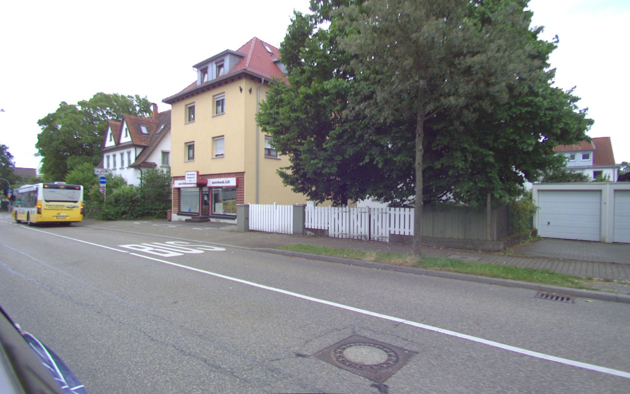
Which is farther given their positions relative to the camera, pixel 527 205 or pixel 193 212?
pixel 193 212

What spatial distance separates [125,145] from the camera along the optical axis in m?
31.8

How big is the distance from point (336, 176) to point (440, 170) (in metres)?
5.06

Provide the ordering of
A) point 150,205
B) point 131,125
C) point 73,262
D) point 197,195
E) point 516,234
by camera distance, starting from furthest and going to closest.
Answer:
point 131,125
point 150,205
point 197,195
point 516,234
point 73,262

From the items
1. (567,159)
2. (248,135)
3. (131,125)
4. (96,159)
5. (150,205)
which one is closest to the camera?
(567,159)

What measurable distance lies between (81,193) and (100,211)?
23.1ft

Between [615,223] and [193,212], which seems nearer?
[615,223]

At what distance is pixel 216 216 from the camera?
877 inches

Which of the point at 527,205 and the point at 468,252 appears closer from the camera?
the point at 468,252

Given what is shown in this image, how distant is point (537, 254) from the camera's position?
8117 mm

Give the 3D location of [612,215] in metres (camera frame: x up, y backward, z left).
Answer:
(-0.83, -14.05, -12.98)

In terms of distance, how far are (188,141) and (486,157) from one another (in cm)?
2116

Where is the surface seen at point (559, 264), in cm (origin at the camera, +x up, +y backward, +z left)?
(-145, -715, -545)

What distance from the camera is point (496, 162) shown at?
9066 mm

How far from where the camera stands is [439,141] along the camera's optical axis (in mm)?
9934

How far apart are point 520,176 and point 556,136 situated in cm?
234

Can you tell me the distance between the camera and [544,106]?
26.2 feet

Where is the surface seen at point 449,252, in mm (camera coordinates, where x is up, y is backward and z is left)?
(-1496, -8891, -3791)

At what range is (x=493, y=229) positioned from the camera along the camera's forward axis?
9026 millimetres

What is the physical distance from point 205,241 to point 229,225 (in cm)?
750

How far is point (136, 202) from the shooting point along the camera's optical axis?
1124 inches

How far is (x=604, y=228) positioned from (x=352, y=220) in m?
11.5

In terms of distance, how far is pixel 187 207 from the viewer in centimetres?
2511
